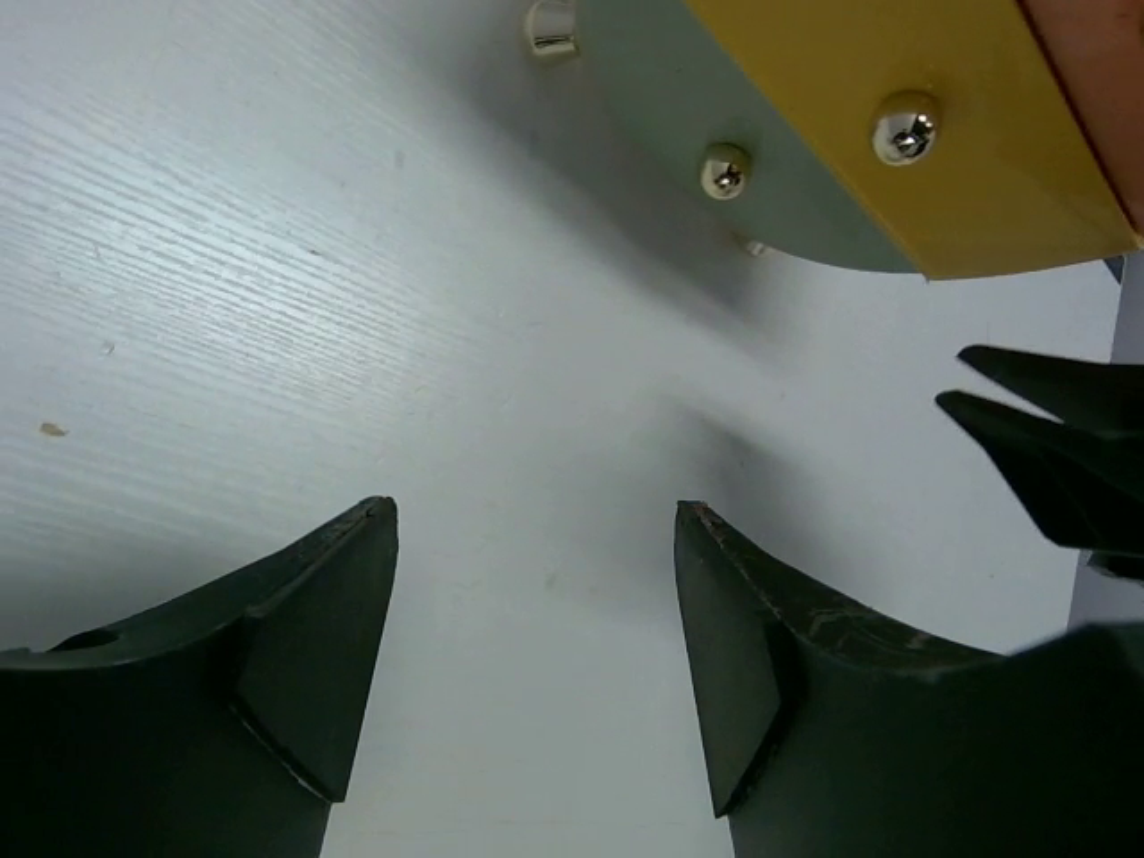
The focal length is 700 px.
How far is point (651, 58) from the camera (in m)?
0.26
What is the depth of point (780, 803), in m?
0.08
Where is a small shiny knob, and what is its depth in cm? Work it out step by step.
Pixel: (907, 117)
Edges: (905, 93), (905, 165)
Size in pixels = 165 - 93 = 72 px
True size: about 2.2 cm
Distance from the camera = focal length * true size / size in pixels = 700 * 2.2 / 72 = 21.4 cm
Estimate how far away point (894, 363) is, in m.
0.49
